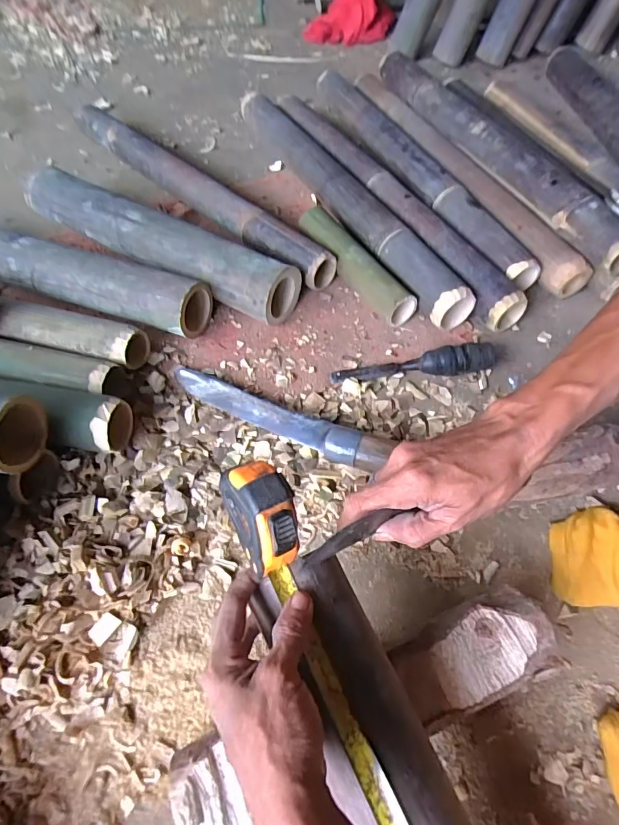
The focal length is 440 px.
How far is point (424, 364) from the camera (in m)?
0.549
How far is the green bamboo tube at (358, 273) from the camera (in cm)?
64.7
